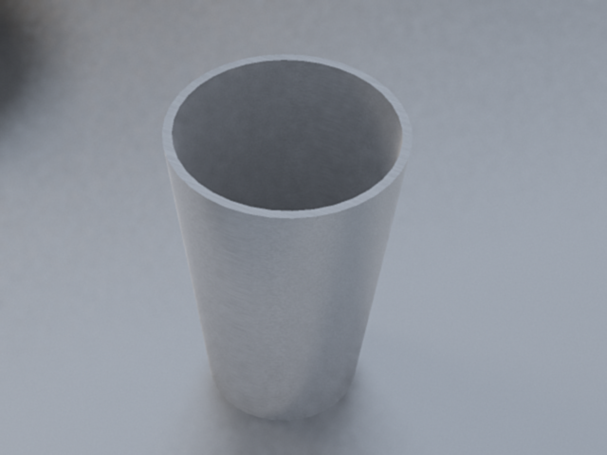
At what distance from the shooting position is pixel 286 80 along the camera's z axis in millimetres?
435

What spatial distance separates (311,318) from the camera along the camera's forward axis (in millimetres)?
418

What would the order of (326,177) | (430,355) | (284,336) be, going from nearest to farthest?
(284,336)
(326,177)
(430,355)

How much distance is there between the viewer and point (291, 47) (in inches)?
24.44

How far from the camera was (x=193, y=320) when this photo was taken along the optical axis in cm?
49.8

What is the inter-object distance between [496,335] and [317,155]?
0.105 metres

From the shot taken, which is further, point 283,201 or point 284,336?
point 283,201

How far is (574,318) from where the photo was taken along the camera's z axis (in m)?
0.503

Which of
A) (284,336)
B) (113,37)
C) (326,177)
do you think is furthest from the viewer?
(113,37)

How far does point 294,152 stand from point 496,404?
0.118 m

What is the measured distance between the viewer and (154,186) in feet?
1.805

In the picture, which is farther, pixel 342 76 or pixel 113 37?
pixel 113 37

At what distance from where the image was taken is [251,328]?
0.424 m

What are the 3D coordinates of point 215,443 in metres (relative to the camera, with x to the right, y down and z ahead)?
(-0.031, 0.076, 0.458)

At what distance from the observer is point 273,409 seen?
1.507 ft

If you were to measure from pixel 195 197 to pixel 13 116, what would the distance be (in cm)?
22.0

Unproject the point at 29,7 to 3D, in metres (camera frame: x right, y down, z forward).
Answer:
(-0.134, -0.108, 0.639)

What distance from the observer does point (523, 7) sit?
25.54 inches

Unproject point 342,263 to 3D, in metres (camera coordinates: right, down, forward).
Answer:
(0.012, 0.011, 0.402)

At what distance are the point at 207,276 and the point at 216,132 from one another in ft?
0.170

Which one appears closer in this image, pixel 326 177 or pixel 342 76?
pixel 342 76

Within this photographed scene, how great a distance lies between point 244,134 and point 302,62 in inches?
1.31

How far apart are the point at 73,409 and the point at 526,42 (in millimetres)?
294
